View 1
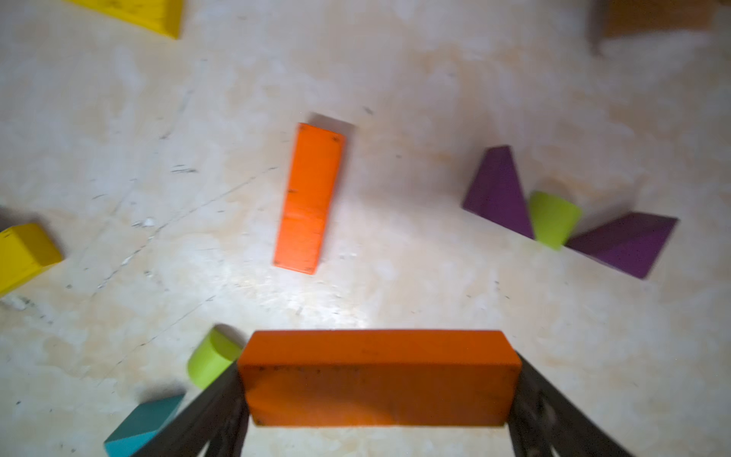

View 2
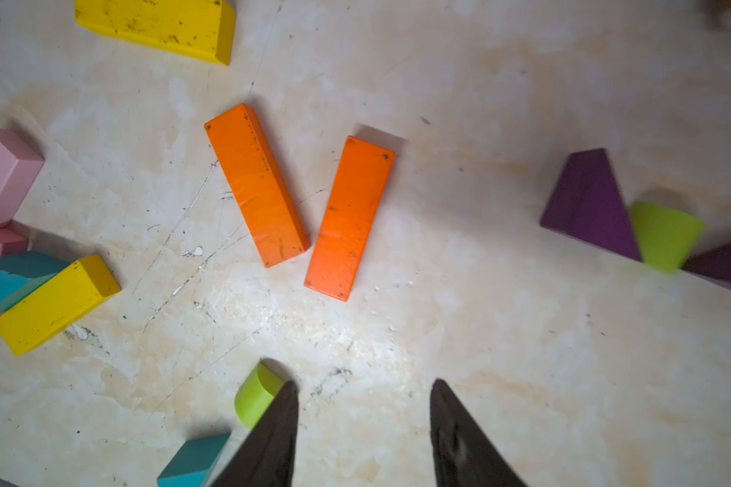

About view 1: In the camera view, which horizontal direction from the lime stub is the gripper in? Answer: Left.
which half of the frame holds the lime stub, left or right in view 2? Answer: Right.
